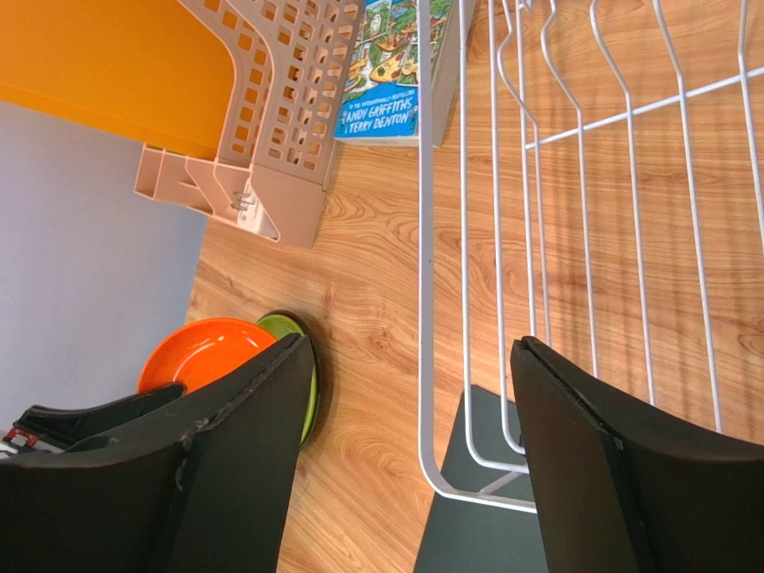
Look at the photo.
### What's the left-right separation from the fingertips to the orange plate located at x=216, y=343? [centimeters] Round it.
About 19 cm to the left, I think.

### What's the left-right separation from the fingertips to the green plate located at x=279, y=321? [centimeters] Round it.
About 14 cm to the left, I think.

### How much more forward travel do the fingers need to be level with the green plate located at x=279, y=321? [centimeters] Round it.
That'd be 23 cm.

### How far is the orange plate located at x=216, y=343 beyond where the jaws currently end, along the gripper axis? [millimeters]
Still 188 mm.

